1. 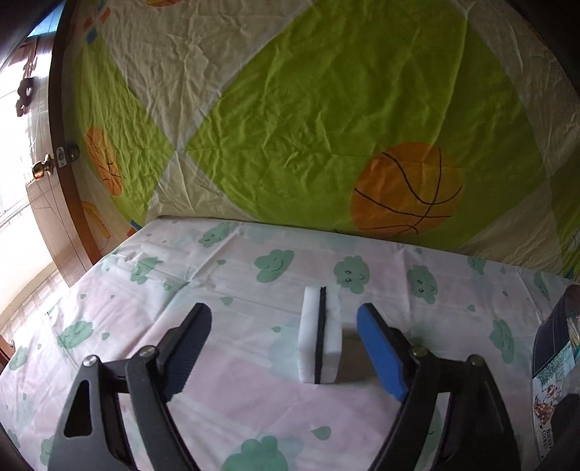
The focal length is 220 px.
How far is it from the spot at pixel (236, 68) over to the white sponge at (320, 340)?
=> 11.3 inches.
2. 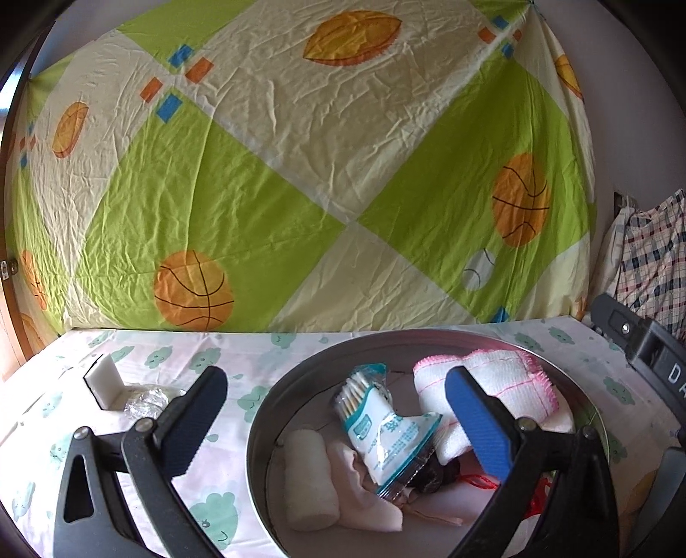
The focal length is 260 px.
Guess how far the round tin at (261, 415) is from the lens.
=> 6.6 inches.
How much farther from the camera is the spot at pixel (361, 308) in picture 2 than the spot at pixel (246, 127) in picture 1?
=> 6.9 inches.
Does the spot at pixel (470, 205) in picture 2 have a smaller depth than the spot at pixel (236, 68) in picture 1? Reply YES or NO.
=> NO.
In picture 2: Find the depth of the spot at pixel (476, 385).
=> 3.5 inches.
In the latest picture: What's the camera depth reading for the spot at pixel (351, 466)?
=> 5.8 inches.
